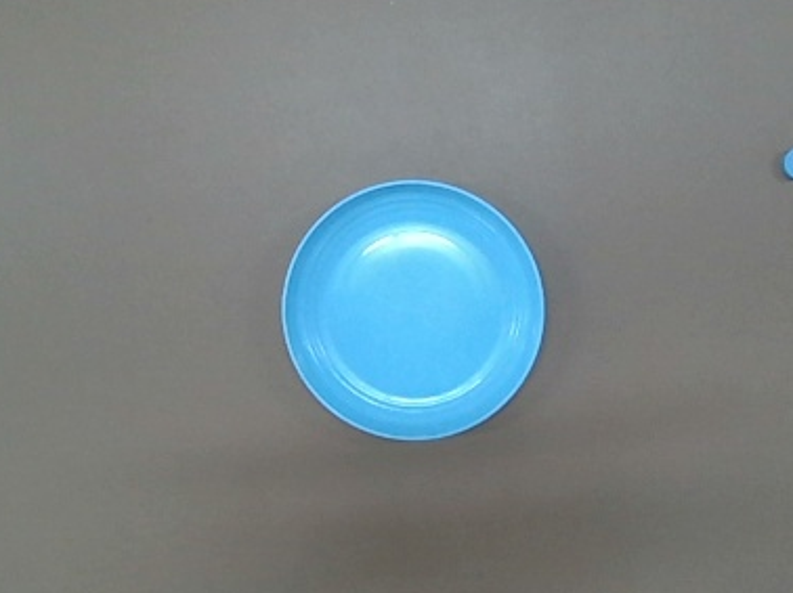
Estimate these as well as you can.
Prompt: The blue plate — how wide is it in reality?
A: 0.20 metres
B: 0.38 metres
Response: A

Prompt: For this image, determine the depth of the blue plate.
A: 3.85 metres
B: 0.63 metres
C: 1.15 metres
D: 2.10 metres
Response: B

